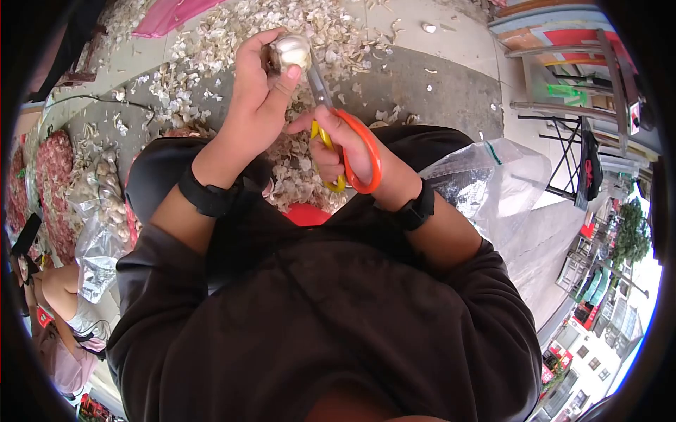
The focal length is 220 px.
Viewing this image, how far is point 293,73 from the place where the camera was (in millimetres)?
177

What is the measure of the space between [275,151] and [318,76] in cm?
51.4

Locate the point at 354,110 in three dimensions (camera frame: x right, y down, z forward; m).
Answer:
(0.060, -0.353, 0.714)

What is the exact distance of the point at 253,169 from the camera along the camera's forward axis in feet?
1.789

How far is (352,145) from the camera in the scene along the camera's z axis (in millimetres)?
213

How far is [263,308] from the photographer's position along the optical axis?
0.172 metres

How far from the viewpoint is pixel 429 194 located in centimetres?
25.8

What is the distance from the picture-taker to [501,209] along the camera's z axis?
0.348 m

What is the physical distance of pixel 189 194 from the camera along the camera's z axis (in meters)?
0.197

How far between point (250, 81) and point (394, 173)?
0.187 metres

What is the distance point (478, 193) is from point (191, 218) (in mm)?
424

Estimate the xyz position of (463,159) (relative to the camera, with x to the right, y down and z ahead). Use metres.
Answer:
(0.191, -0.077, 0.284)

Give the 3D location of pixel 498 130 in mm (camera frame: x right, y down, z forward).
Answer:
(855, -424, 862)

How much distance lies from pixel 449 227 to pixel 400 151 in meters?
0.158

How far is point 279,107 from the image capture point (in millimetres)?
188

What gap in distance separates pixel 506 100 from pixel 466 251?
1.150m

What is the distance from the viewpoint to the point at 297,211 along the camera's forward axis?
0.713m

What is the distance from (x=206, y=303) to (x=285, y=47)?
0.863 ft
